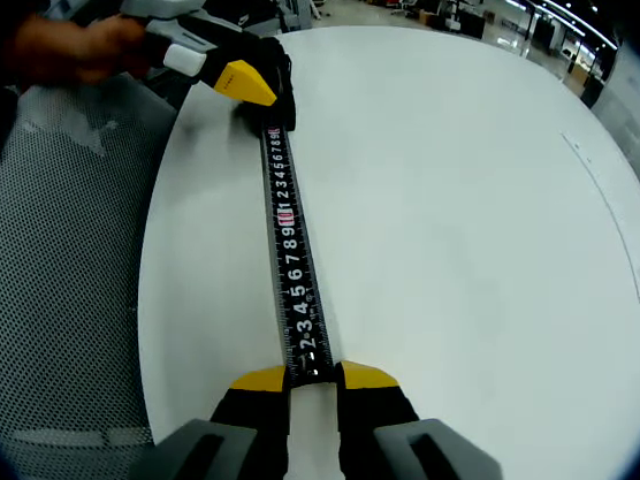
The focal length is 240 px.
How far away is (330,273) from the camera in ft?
0.494

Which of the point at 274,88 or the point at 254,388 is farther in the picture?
the point at 274,88

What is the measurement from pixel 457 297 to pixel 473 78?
0.378 meters

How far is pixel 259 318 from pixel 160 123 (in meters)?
0.290

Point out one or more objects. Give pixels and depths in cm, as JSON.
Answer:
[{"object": "blade", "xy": [290, 254], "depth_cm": 13.5}, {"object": "case", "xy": [279, 91], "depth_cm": 17.6}]

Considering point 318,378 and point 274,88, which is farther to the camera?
point 274,88

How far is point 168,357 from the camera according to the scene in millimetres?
130

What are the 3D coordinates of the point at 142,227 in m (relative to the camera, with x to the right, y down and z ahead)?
(-0.180, -0.015, 0.199)

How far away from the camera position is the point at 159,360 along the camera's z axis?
128 mm

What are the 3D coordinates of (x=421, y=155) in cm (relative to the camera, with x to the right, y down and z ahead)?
(8.9, -7.4, 19.2)

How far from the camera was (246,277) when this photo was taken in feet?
0.502

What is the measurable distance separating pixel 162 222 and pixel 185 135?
12.4 cm

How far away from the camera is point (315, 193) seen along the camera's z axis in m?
0.179

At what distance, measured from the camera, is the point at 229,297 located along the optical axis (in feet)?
0.484

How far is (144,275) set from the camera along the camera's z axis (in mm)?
159

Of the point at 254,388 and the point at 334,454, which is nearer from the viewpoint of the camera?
the point at 254,388

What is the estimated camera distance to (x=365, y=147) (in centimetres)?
19.9

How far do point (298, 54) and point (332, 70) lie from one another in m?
0.102
